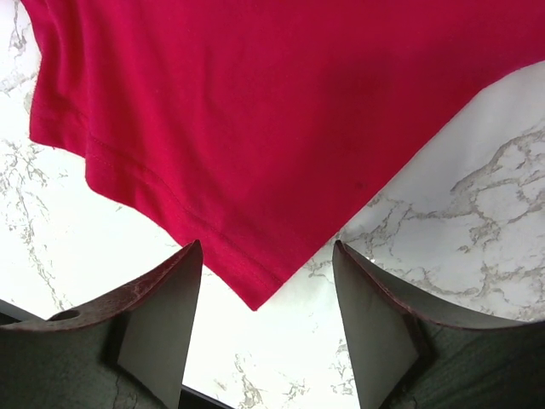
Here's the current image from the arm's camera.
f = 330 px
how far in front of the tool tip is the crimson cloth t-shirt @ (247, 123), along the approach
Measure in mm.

~35 mm

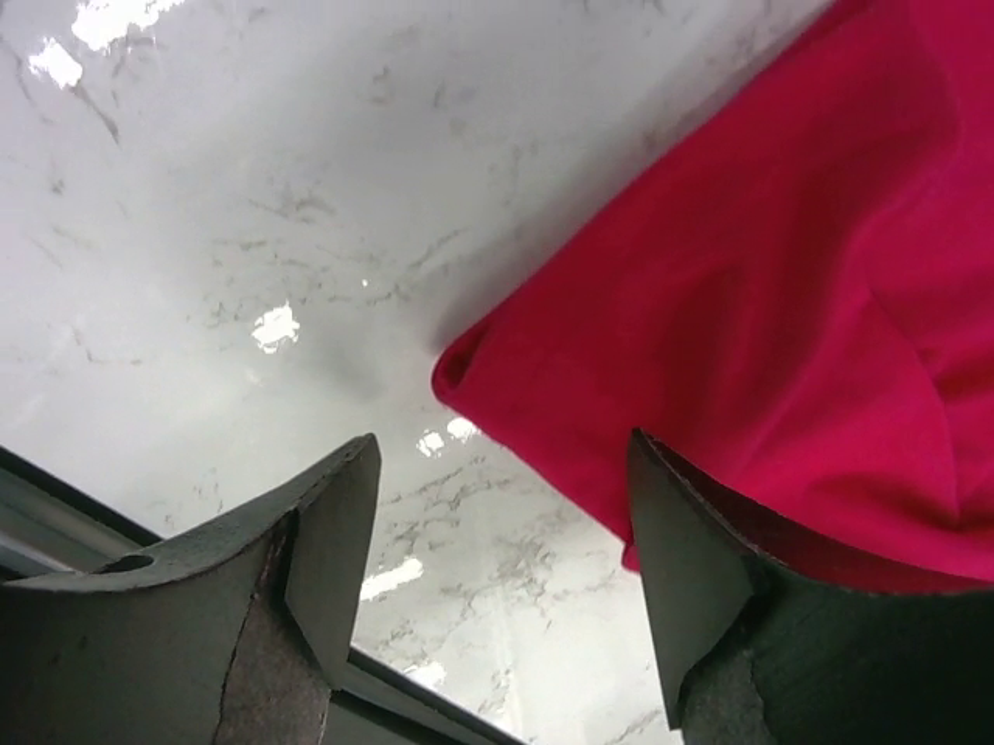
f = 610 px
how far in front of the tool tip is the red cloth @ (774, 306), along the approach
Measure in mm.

~30 mm

